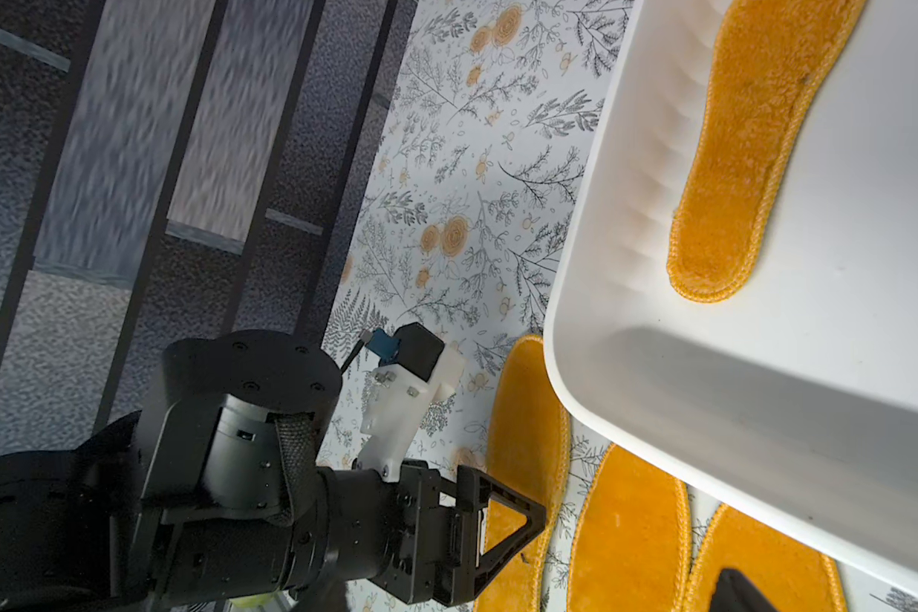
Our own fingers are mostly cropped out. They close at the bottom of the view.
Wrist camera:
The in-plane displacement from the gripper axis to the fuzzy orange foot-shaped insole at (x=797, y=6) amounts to 15.5cm right and 10.8cm up.
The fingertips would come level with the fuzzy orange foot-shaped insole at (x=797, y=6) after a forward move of 27.1cm.
